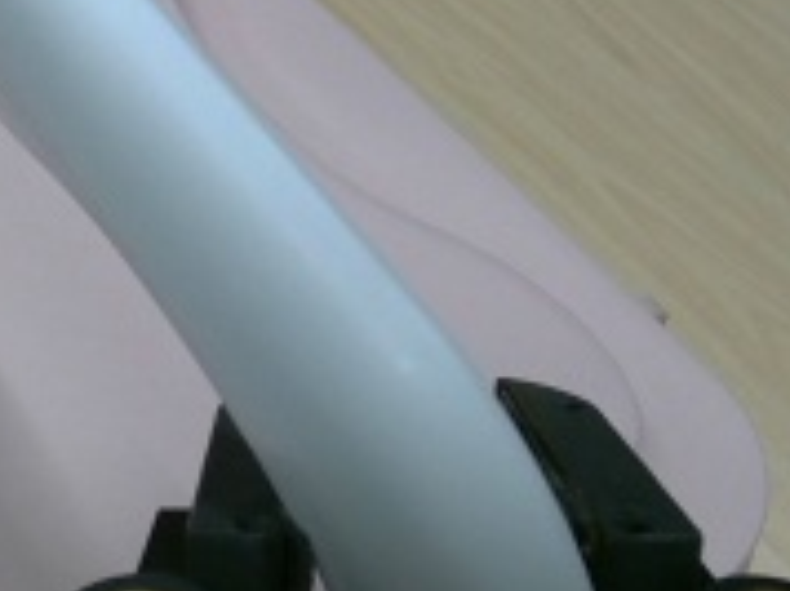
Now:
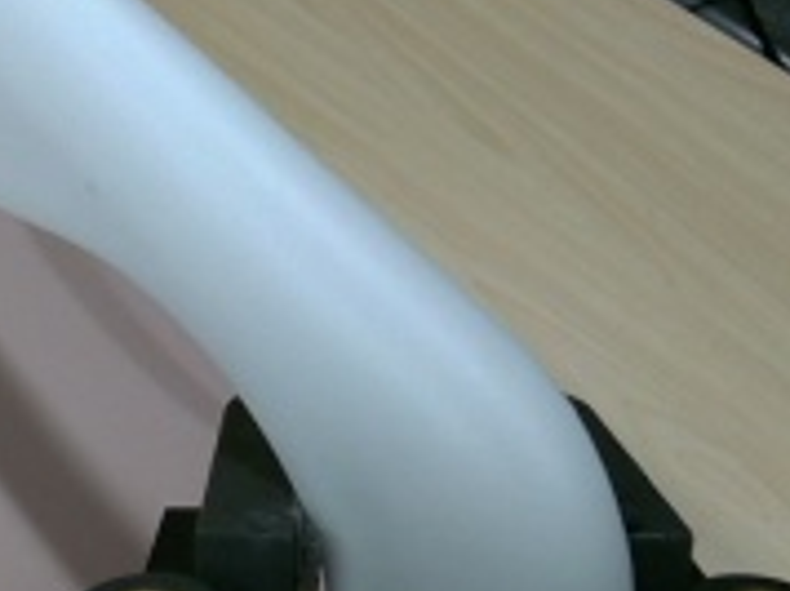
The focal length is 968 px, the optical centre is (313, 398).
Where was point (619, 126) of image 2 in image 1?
[749, 64]
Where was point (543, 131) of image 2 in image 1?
[675, 57]
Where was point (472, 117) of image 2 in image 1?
[604, 34]
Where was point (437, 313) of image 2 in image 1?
moved
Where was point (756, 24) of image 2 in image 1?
hidden
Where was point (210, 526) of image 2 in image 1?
on the gripper
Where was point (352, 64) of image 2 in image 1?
out of view
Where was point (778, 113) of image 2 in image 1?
out of view
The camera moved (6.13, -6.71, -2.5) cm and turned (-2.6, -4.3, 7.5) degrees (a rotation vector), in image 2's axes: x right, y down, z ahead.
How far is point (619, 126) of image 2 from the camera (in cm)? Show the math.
Same point in image 1: (749, 64)
Lens distortion: small
Corrected for the turn = (749, 64) rotated by (2.6, 4.3, -7.5) degrees = (795, -62)
Disparity in y = -62 - 126 = -188 px
Pixels from centre = -62 - 398 = -460 px
Depth = (focal length * move down - pixels from centre * move ahead) / disparity = (968 * (-6.71) - (-460) * (-2.5)) / (-188) = (-6495.28 - 1150) / (-188) = -7645.28 / (-188) = 40.7 cm
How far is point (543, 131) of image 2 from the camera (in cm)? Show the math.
Same point in image 1: (675, 57)
Lens distortion: small
Corrected for the turn = (675, 57) rotated by (2.6, 4.3, -7.5) degrees = (714, -56)
Disparity in y = -56 - 131 = -187 px
Pixels from centre = -56 - 398 = -454 px
Depth = (focal length * move down - pixels from centre * move ahead) / disparity = (968 * (-6.71) - (-454) * (-2.5)) / (-187) = (-6495.28 - 1135) / (-187) = -7630.28 / (-187) = 40.8 cm
